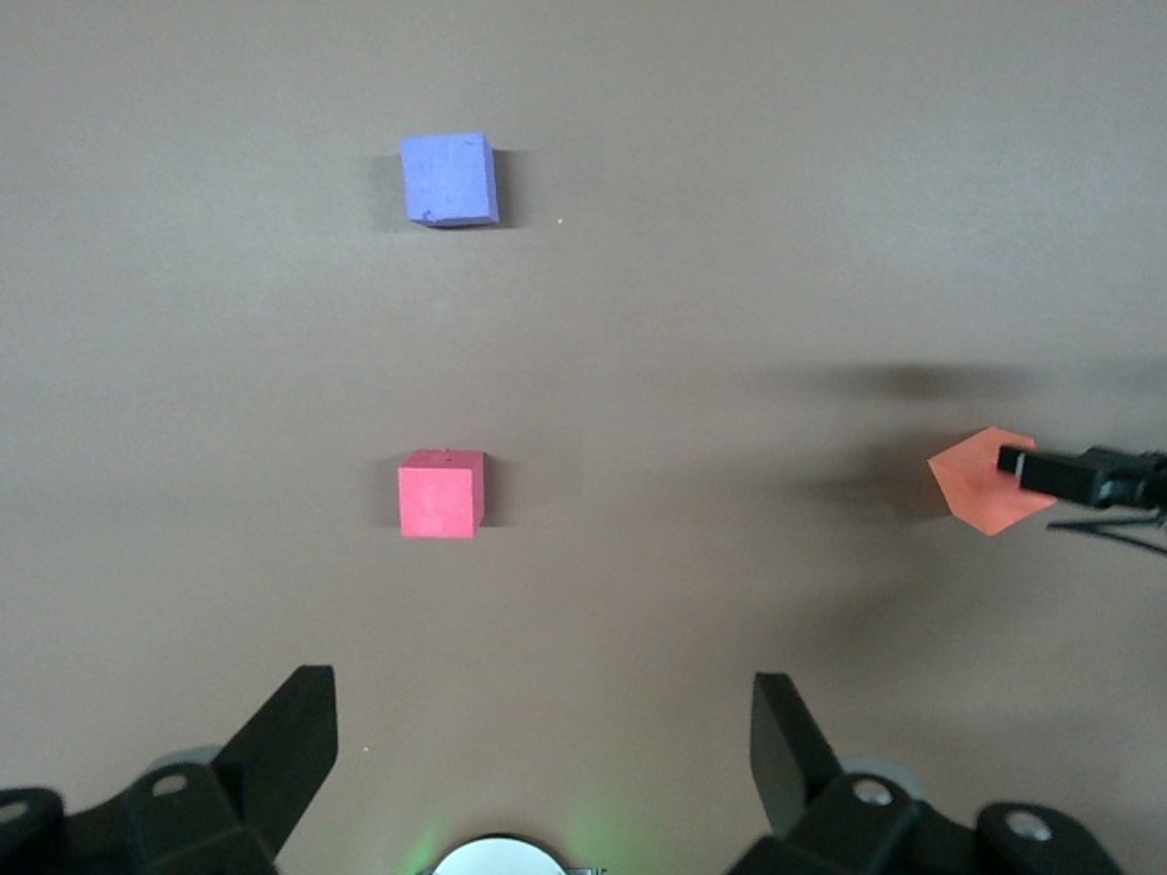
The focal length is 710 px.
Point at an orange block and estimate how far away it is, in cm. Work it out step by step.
Location: (981, 496)
Edges: (972, 436), (1016, 521)
Size in pixels = √((1016 - 972)² + (521 - 436)²) = 96 px
True size ≈ 8.2 cm
Depth = focal length × true size / size in pixels = 710 × 8.2 / 96 = 60.6 cm
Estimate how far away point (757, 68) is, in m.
0.554
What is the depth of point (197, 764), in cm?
11.1
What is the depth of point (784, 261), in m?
0.587
